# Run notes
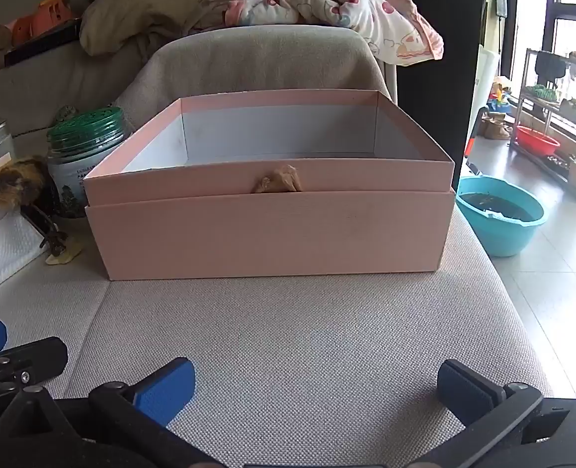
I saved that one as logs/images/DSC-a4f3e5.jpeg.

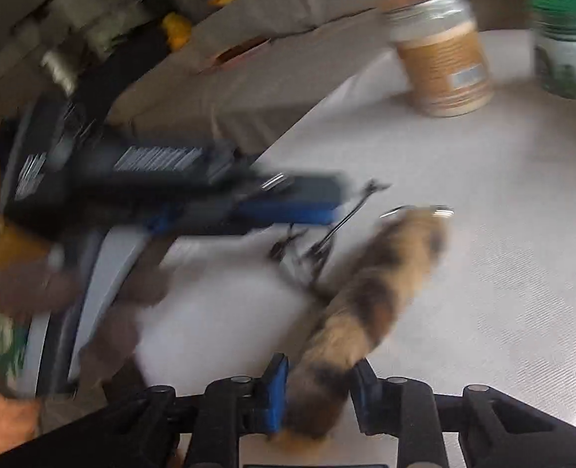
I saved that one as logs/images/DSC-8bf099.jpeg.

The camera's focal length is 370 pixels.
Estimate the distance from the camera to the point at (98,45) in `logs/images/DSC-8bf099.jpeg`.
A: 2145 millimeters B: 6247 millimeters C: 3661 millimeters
A
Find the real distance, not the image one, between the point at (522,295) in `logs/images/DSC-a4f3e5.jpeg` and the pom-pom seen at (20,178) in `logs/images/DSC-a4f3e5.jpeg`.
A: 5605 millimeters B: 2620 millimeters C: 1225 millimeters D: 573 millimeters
C
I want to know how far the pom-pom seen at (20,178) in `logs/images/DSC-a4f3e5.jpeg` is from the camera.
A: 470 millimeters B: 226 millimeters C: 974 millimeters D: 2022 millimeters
B
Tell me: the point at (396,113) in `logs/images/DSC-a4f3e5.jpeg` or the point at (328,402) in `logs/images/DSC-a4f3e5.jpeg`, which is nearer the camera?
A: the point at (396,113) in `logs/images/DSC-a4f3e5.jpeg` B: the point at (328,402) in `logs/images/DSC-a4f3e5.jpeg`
B
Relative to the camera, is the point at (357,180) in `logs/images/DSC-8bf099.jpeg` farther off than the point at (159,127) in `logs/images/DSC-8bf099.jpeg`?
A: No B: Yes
A
